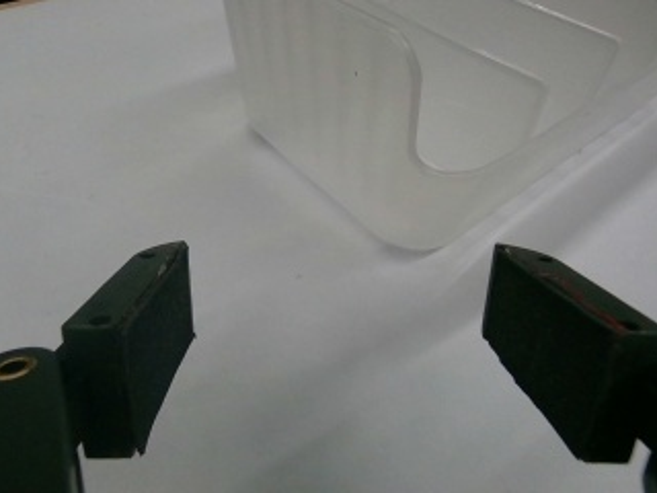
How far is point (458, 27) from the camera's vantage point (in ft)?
0.865

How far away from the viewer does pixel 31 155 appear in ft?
0.698

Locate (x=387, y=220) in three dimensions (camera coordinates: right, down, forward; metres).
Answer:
(0.023, -0.010, 0.179)

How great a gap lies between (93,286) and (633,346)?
16.9cm

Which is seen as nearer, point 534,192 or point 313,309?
point 313,309

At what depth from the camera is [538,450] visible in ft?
0.472

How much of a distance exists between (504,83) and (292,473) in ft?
0.755

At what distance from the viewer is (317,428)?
0.142 meters

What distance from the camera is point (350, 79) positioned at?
0.481 ft

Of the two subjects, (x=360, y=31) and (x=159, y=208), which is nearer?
(x=360, y=31)

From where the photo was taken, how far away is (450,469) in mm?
138

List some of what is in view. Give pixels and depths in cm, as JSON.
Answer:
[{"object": "container", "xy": [436, 114], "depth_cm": 25.1}]

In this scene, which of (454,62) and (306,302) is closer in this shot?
(306,302)

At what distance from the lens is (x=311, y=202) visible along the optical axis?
206 mm

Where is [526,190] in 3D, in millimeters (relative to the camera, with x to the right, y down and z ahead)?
(95, -27, 222)

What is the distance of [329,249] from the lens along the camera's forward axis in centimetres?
18.9

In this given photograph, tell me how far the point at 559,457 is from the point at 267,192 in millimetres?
151

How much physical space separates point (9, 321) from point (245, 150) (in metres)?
0.129
